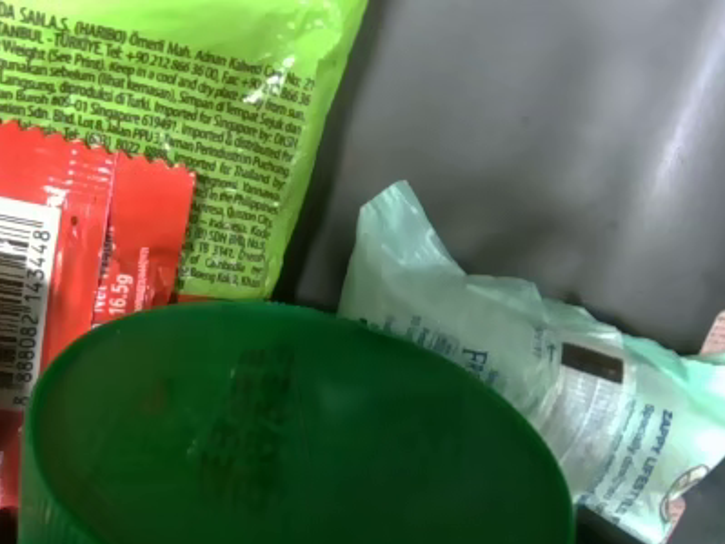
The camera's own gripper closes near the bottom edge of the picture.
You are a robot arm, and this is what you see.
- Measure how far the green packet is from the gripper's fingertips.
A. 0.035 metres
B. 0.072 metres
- B. 0.072 metres
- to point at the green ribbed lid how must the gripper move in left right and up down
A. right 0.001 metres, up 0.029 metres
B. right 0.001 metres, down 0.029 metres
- A. right 0.001 metres, up 0.029 metres
